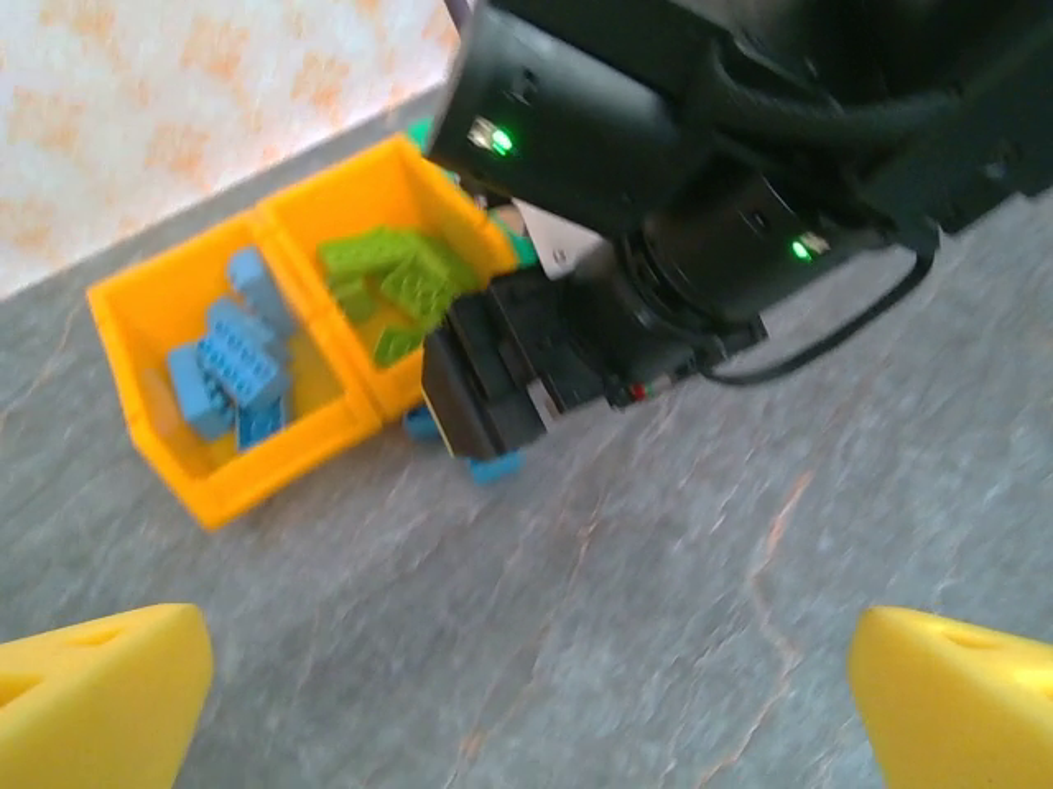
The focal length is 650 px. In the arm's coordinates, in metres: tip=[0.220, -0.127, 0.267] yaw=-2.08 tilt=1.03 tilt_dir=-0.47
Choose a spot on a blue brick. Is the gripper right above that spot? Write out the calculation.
Blue brick: at (206, 410)
Spot straight below the gripper: (580, 761)
Gap right in the picture ≈ -0.227 m
Gap up in the picture ≈ 0.197 m
Picture right, in the arm's axes = (cos(yaw), sin(yaw)) = (cos(-2.08), sin(-2.08)) = (-0.487, -0.873)
Picture up, in the arm's axes = (-sin(yaw), cos(yaw)) = (0.873, -0.487)
Move = gap right × picture right + gap up × picture up = -0.227 × (-0.487, -0.873) + 0.197 × (0.873, -0.487) = (0.283, 0.102) m
Target = tip + move = (0.220, -0.127) + (0.283, 0.102) = (0.503, -0.025) m
Distance to move = √(0.283² + 0.102²) = 0.301 m
Lined up (within 0.02 m)? 0.301 ≥ 0.02, so no
